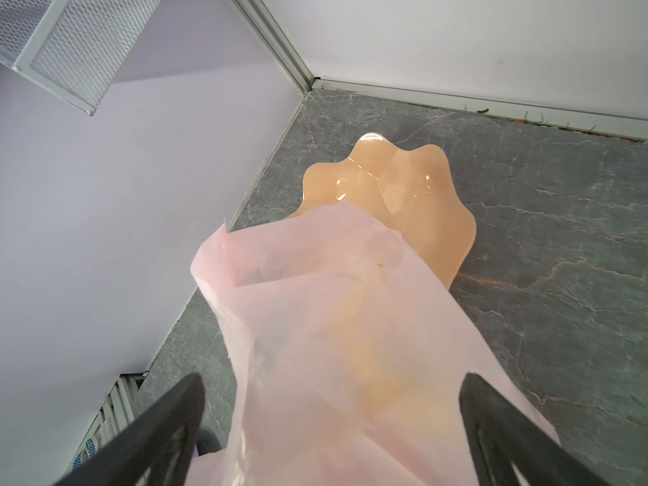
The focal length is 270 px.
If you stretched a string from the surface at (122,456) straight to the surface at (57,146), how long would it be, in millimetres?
510 mm
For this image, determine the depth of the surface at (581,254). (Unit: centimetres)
26.0 cm
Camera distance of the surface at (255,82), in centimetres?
54.7 cm
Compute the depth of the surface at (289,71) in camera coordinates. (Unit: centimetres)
57.2 cm
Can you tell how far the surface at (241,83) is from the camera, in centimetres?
53.2 cm
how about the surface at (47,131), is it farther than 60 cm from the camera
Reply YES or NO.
NO
